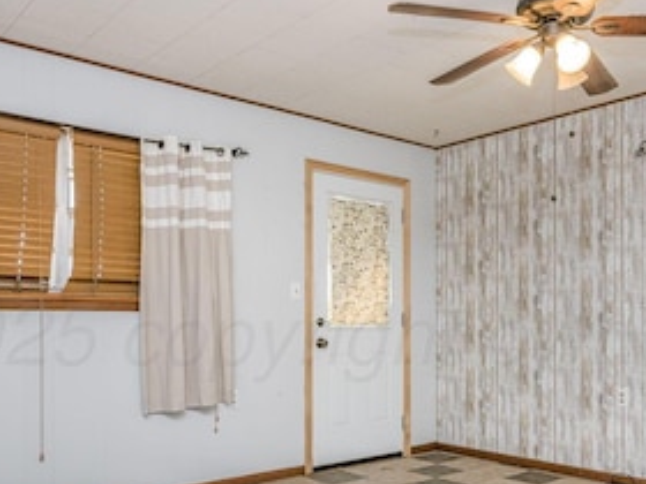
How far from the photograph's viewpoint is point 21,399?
4139 mm

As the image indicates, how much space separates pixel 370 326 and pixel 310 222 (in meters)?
1.00

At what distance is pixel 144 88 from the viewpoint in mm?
4851

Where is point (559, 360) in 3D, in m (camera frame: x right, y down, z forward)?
(1.84, 0.91, 4.96)

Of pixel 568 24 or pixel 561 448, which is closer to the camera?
pixel 568 24

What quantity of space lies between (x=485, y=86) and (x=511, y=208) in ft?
4.16

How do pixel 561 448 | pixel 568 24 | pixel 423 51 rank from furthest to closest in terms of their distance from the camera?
pixel 561 448
pixel 423 51
pixel 568 24

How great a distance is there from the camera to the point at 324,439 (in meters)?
5.27

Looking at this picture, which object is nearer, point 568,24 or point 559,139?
point 568,24

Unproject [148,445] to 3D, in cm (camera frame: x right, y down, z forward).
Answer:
(-111, 134, 451)

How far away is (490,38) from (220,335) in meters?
2.57

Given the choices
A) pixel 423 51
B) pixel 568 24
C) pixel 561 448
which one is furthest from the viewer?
pixel 561 448

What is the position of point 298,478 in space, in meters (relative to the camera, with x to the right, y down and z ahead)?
(-0.18, 1.79, 5.00)

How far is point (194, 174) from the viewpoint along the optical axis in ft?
15.9

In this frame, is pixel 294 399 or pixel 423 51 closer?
pixel 423 51

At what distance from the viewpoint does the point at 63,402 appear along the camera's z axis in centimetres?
427

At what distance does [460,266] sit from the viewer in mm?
5916

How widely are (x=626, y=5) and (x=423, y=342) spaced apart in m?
3.40

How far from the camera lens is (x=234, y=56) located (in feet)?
14.5

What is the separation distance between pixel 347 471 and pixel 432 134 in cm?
289

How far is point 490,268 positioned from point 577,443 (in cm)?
165

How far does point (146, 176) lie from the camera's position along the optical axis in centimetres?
464

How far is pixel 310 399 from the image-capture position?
5.21 metres
